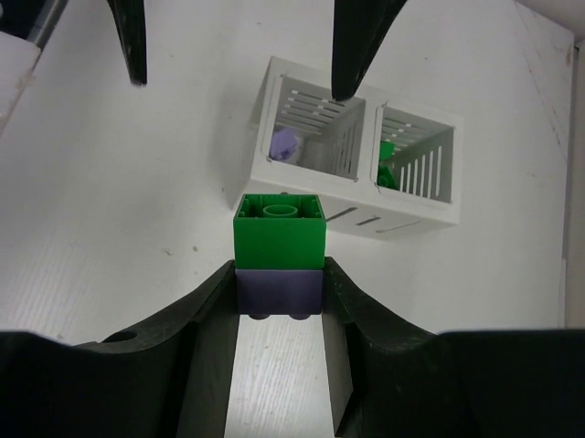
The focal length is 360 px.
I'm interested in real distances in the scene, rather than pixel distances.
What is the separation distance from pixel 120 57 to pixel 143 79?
0.307 meters

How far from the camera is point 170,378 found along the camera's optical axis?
0.063 meters

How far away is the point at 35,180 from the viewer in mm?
345

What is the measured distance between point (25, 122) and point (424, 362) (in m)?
0.433

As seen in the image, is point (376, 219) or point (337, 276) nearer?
point (337, 276)

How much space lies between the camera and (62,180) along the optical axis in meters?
0.351

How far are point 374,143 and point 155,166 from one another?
0.741 ft

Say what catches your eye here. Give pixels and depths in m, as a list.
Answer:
- green brick (387, 179): 0.390 m
- white box (416, 205): 0.307 m
- purple brick (285, 144): 0.361 m
- lavender-purple brick (279, 287): 0.133 m

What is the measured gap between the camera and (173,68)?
0.402m

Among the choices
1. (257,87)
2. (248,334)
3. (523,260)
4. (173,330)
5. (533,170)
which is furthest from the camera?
(533,170)

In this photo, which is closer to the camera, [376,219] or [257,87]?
[376,219]

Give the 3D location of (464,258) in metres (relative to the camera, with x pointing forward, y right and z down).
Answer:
(0.466, 0.221, 0.048)

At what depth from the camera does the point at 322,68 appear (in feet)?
1.496

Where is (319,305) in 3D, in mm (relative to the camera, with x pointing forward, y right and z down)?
(136, 9, 31)

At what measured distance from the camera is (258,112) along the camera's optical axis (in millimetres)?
410

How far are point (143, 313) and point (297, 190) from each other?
0.200 metres

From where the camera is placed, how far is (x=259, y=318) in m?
0.140

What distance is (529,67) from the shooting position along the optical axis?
565 mm
